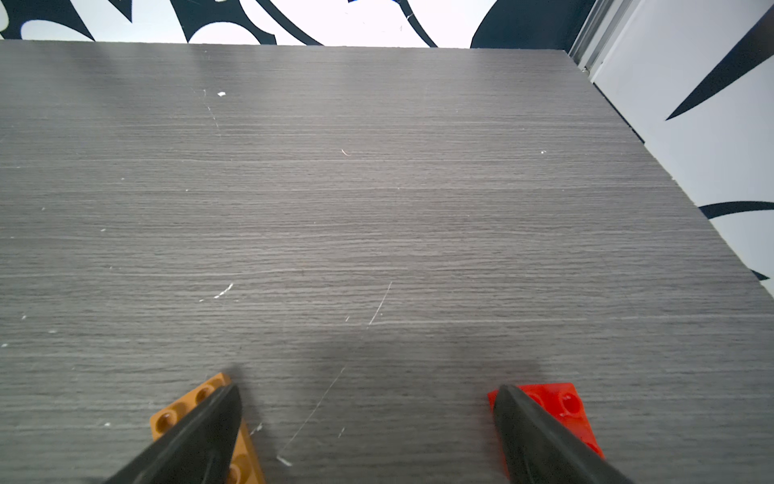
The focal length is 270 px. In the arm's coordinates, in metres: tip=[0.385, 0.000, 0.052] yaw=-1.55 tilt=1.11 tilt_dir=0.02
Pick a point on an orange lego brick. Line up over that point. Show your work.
Orange lego brick: pixel (248, 466)
Where the gripper would land: (380, 413)
Offset right in the picture ≈ -0.051 m
Offset up in the picture ≈ -0.018 m
Picture right, in the arm's axes = (cos(yaw), sin(yaw)) = (cos(-1.55), sin(-1.55)) = (0.021, -1.000)
Picture up, in the arm's axes = (-sin(yaw), cos(yaw)) = (1.000, 0.021)
Move = offset right * picture right + offset up * picture up = -0.051 * (0.021, -1.000) + (-0.018) * (1.000, 0.021) = (-0.019, 0.051) m
New position = tip + move = (0.385, 0.000) + (-0.019, 0.051) = (0.366, 0.051) m
Distance to move = sqrt((-0.019)^2 + 0.051^2) = 0.054 m
Lined up before the move (within 0.02 m)? 0.054 >= 0.02, so no
